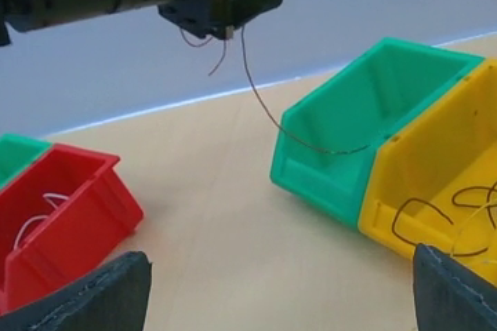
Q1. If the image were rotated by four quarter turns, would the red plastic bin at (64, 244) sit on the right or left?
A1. left

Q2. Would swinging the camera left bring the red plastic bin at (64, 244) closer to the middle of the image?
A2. yes

